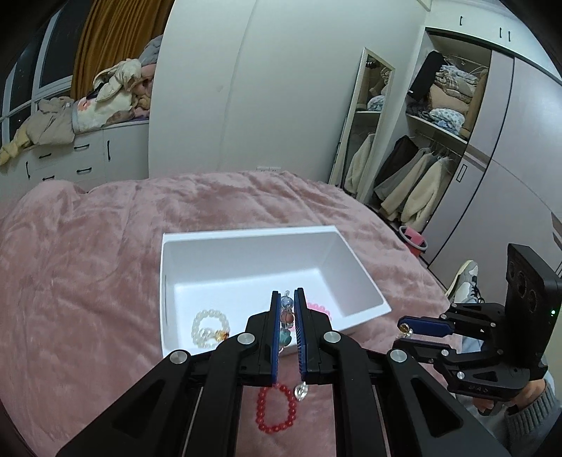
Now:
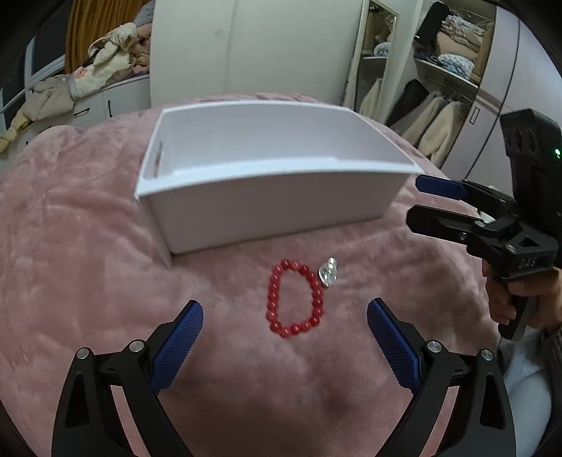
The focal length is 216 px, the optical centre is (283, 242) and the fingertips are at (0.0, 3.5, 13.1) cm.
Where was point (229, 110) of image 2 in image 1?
[227, 242]
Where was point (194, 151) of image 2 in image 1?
[193, 272]
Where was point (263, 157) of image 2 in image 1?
[254, 275]
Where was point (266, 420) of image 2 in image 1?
out of view
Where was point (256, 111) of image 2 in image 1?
[251, 242]
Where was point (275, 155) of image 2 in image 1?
[265, 273]
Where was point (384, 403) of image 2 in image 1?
out of view
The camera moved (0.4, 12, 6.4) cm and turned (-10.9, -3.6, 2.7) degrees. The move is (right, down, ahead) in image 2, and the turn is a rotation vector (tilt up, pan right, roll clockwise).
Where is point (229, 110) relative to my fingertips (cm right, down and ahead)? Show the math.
In image 1: (227, 242)
Lens distortion: too large to triangulate
Estimated depth ≈ 24.1 cm
Right of the camera ≈ -7.1 cm
Down from the camera ≈ -17.5 cm
From the fingertips = (right, down, depth) − fingertips = (-7.1, -17.5, 24.1) − (0.0, 3.5, 13.1) = (-7.1, -21.0, 11.0) cm
If I closed now, would that point be between the fingertips? no
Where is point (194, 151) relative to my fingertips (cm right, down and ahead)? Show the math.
In image 1: (193, 272)
Lens distortion: too large to triangulate
Estimated depth ≈ 27.0 cm
Right of the camera ≈ -12.7 cm
Down from the camera ≈ -13.0 cm
From the fingertips = (right, down, depth) − fingertips = (-12.7, -13.0, 27.0) − (0.0, 3.5, 13.1) = (-12.7, -16.5, 13.9) cm
If I closed now, would that point be between the fingertips? no
